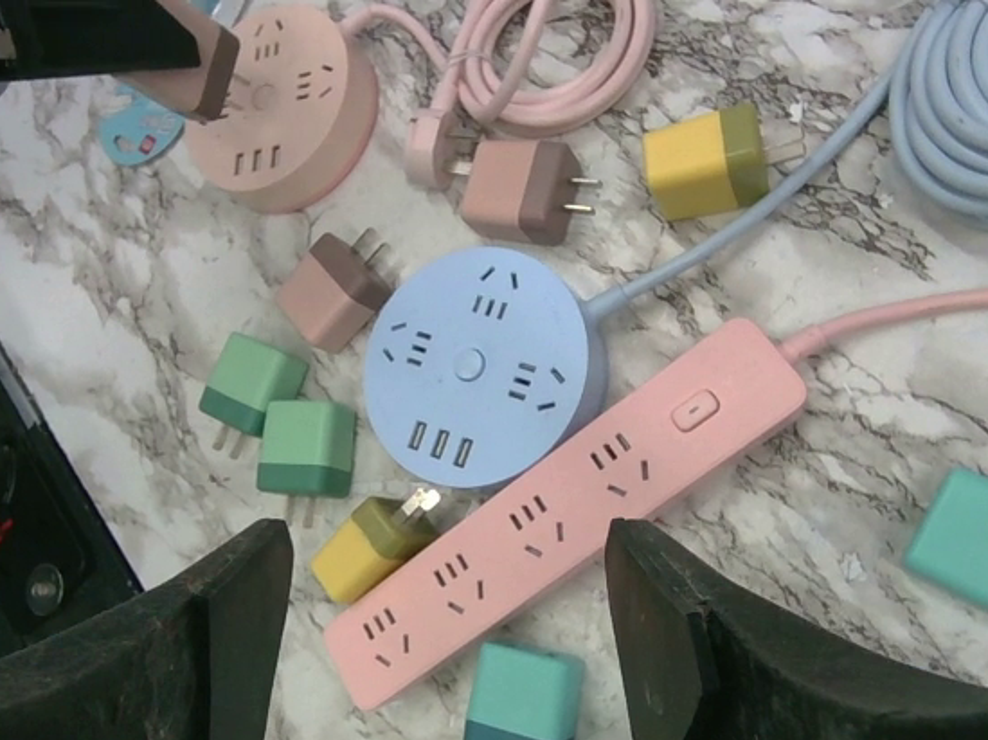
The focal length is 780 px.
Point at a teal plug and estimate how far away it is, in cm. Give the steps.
Pixel: (522, 704)
Edge pixels: (466, 713), (574, 735)
Span in the image = sqrt((574 - 466)^2 + (735 - 713)^2) = 110 px
Actual span ≈ 4.4 cm
Depth = focal length * actual span / span in the image = 780 * 4.4 / 110 = 31.2 cm
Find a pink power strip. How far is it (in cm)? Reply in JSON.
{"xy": [565, 515], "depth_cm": 31.5}
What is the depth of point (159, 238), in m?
0.47
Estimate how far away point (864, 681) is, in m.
0.07
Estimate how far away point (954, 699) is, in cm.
5.9
